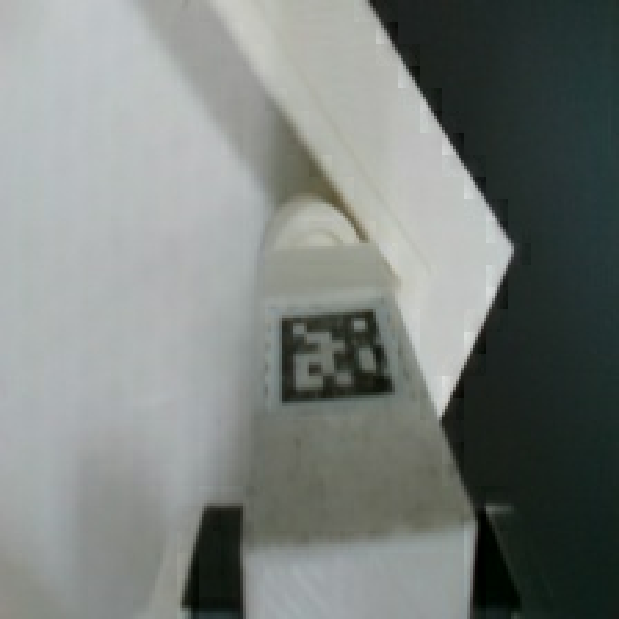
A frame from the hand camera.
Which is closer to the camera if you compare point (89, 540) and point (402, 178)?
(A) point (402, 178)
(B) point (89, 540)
A
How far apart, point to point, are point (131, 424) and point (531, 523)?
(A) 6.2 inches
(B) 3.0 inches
A
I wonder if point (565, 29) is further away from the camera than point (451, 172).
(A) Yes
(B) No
A
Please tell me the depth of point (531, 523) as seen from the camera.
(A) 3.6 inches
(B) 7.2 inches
B
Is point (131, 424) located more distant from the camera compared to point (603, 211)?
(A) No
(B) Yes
A
